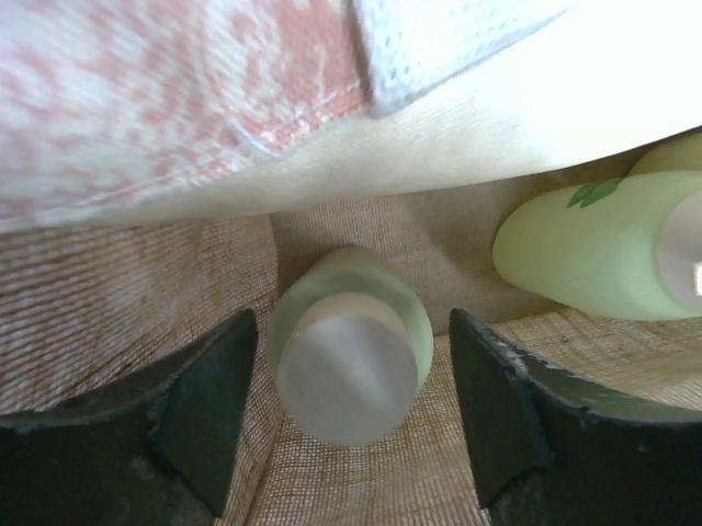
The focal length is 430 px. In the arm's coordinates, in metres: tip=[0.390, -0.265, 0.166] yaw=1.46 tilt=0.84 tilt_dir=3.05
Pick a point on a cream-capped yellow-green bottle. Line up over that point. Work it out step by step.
Cream-capped yellow-green bottle: at (610, 249)
Going straight down, the gripper lands at: (350, 317)
Error right in the image ≈ 0.103 m
Error up in the image ≈ 0.023 m
Image right, in the arm's axes = (cos(yaw), sin(yaw)) = (cos(1.46), sin(1.46)) = (0.111, 0.994)
Image up, in the arm's axes = (-sin(yaw), cos(yaw)) = (-0.994, 0.111)
Move = error right × image right + error up × image up = 0.103 × (0.111, 0.994) + 0.023 × (-0.994, 0.111) = (-0.011, 0.105) m
Goal = tip + move = (0.390, -0.265) + (-0.011, 0.105) = (0.379, -0.160) m
Distance to move = √((-0.011)² + 0.105²) = 0.106 m
Lined up before moving (within 0.02 m)? 0.106 ≥ 0.02, so no
